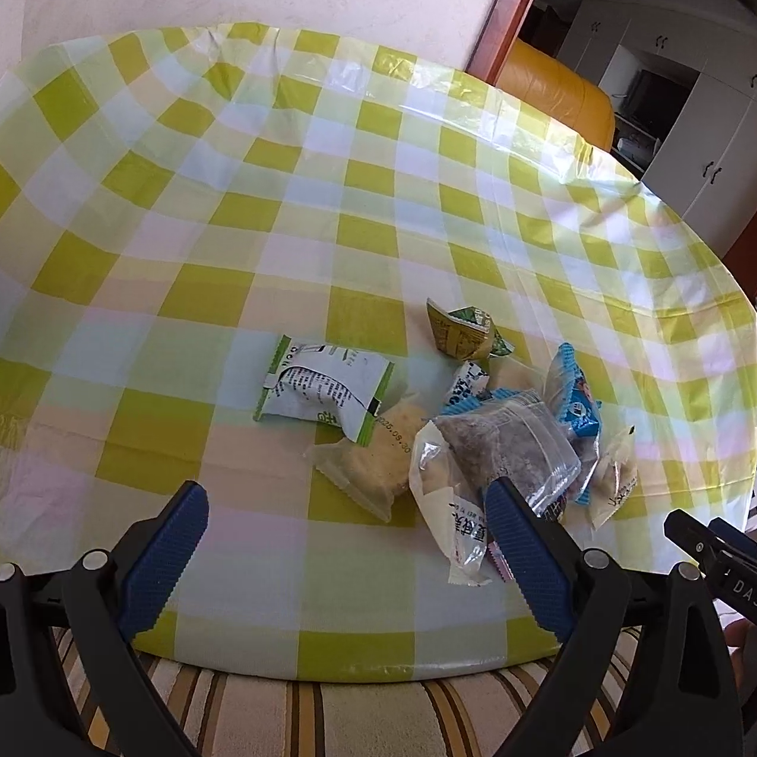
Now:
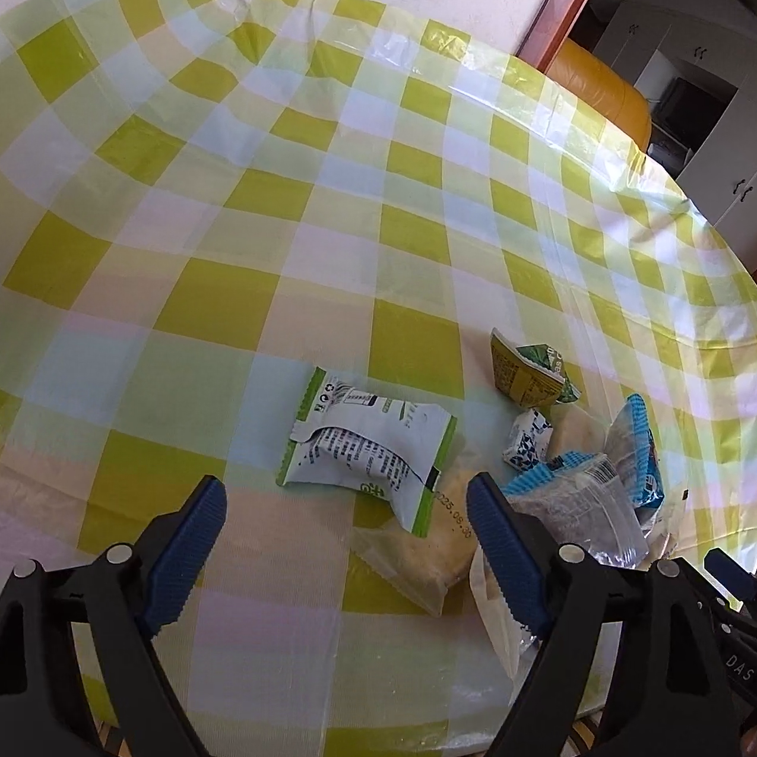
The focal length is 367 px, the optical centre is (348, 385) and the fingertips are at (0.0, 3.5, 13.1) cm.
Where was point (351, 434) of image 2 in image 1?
[306, 370]
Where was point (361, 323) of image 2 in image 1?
[320, 304]
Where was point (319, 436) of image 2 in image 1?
[283, 375]
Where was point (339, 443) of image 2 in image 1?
[296, 377]
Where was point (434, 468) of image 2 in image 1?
[375, 398]
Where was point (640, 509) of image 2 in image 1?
[578, 438]
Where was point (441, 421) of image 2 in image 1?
[380, 365]
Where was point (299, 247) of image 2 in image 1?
[270, 251]
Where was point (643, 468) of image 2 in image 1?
[569, 396]
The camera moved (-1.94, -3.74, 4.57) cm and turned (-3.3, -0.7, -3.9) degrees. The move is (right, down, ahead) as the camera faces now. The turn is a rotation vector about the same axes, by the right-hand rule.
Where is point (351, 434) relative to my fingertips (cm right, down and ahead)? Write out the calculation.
Same point in image 1: (306, 370)
Lens distortion: small
With the camera's turn undone = (306, 370) rotated by (3.3, 0.7, 3.9) degrees = (312, 346)
Shift in y = 346 - 434 = -88 px
Pixels from centre = 346 - 385 = -39 px
Depth = (focal length × move down - pixels from centre × move ahead) / shift = (367 × (-3.74) - (-39) × 4.57) / (-88) = (-1372.58 - (-178.23)) / (-88) = -1194.35 / (-88) = 13.6 cm
Right of the camera = (x - centre x) × depth / focal length = (351 - 348) × 13.6 / 367 = 0.1 cm
Down from the camera = (y - centre y) × depth / focal length = (434 - 385) × 13.6 / 367 = 1.8 cm
From the fingertips = (right, down, depth) - fingertips = (0.1, 1.8, 13.6) - (0.0, 3.5, 13.1) = (0.1, -1.7, 0.5) cm
Between the fingers? maybe
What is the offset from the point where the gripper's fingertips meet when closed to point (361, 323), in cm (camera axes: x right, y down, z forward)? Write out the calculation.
Same point in image 1: (320, 304)
Lens distortion: small
With the camera's turn undone = (320, 304) rotated by (3.3, 0.7, 3.9) degrees = (331, 280)
Shift in y = 280 - 323 = -43 px
Pixels from centre = 280 - 385 = -105 px
Depth = (focal length × move down - pixels from centre × move ahead) / shift = (367 × (-3.74) - (-105) × 4.57) / (-43) = (-1372.58 - (-479.85)) / (-43) = -892.73 / (-43) = 20.8 cm
Right of the camera = (x - centre x) × depth / focal length = (361 - 348) × 20.8 / 367 = 0.7 cm
Down from the camera = (y - centre y) × depth / focal length = (323 - 385) × 20.8 / 367 = -3.5 cm
From the fingertips = (right, down, depth) - fingertips = (0.7, -3.5, 20.8) - (0.0, 3.5, 13.1) = (0.7, -7.0, 7.7) cm
Between the fingers? no
